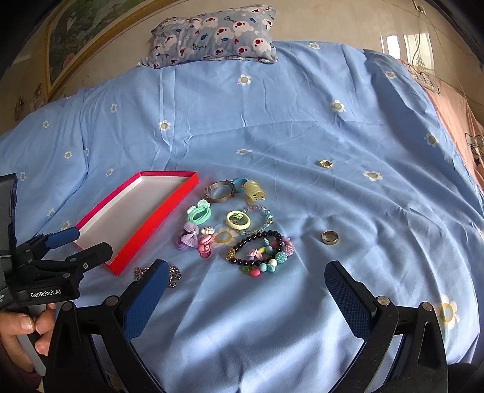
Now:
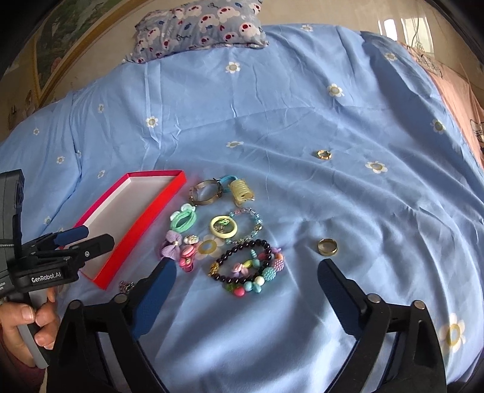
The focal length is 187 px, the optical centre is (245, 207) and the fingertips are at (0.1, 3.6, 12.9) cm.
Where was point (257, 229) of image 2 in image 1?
[269, 222]
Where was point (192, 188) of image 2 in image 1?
[207, 187]
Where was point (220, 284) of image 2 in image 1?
[237, 267]
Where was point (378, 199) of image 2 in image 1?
[374, 201]
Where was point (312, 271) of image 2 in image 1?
[318, 256]
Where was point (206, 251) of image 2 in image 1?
[222, 240]
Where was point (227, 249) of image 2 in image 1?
[241, 239]
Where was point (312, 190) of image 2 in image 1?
[315, 192]
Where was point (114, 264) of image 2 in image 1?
[128, 253]
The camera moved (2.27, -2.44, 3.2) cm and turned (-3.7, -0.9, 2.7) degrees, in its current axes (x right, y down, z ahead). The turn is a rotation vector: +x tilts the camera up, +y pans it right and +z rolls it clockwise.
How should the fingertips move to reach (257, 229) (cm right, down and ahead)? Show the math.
Match in image 1: (269, 222)
Lens distortion: small
Corrected for the turn = (269, 222) rotated by (3.7, 0.9, -2.7) degrees = (272, 209)
Parallax in y = 209 - 229 = -20 px
Pixels from centre = 209 - 207 = 2 px
Depth = (focal length * move down - pixels from centre * move ahead) / parallax = (187 * (-2.44) - 2 * 3.2) / (-20) = (-456.28 - 6.4) / (-20) = -462.68 / (-20) = 23.1 cm
Right of the camera = (x - centre x) * depth / focal length = (257 - 245) * 23.1 / 187 = 1.5 cm
Down from the camera = (y - centre y) * depth / focal length = (229 - 207) * 23.1 / 187 = 2.7 cm
From the fingertips = (right, down, depth) - fingertips = (1.5, 2.7, 23.1) - (0.1, 3.6, 12.9) = (1.4, -0.9, 10.2) cm
Between the fingers? no
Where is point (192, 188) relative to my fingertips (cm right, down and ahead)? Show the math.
Match in image 1: (207, 187)
Lens distortion: small
Corrected for the turn = (207, 187) rotated by (3.7, 0.9, -2.7) degrees = (209, 177)
Parallax in x = 209 - 192 = 17 px
Pixels from centre = 209 - 245 = -36 px
Depth = (focal length * move right - pixels from centre * move ahead) / parallax = (187 * 2.27 - (-36) * 3.2) / 17 = (424.49 - (-115.2)) / 17 = 539.69 / 17 = 31.7 cm
Right of the camera: about -9.3 cm
Down from the camera: about -3.3 cm
From the fingertips = (right, down, depth) - fingertips = (-9.3, -3.3, 31.7) - (0.1, 3.6, 12.9) = (-9.4, -6.9, 18.8) cm
Between the fingers? no
